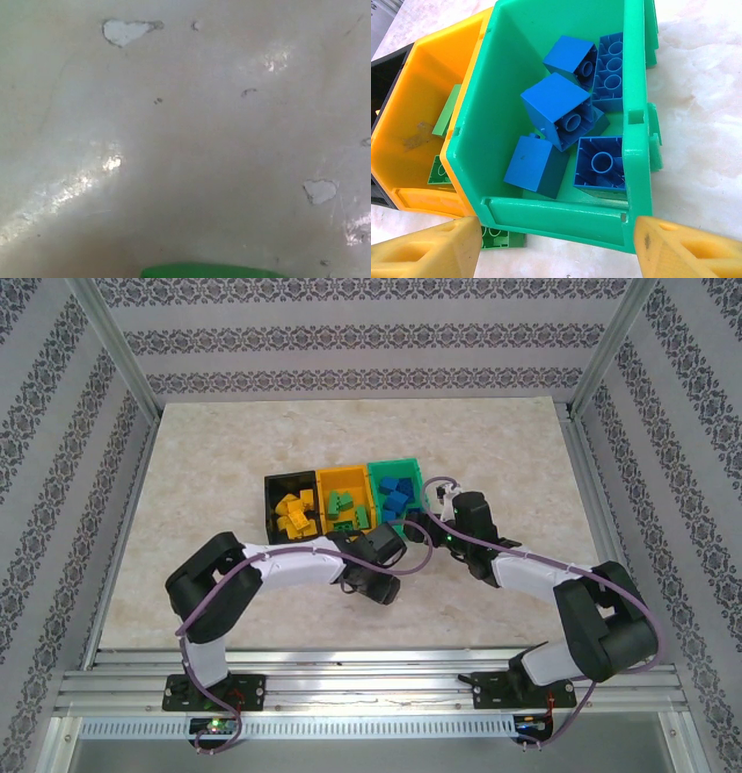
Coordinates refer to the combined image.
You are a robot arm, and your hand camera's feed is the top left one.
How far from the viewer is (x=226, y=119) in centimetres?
9.2

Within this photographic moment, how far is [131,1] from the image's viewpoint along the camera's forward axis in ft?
0.297

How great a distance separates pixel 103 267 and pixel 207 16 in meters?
0.059

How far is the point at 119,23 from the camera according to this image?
0.297 feet

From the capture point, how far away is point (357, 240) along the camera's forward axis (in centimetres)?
9.4

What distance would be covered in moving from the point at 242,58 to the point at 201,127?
0.017 meters

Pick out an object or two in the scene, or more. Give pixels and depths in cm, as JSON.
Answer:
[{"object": "counter", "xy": [249, 109], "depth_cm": 9.2}]

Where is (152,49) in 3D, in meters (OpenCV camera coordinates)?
(-0.007, -0.018, 0.091)

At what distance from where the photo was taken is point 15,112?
9.1 centimetres

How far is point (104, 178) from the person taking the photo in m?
0.092

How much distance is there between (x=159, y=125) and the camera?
3.61 inches

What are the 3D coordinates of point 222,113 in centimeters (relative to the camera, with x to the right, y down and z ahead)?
(0.8, -0.5, 9.2)

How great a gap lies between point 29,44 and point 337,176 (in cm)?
7.1

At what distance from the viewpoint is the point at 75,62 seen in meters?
0.091
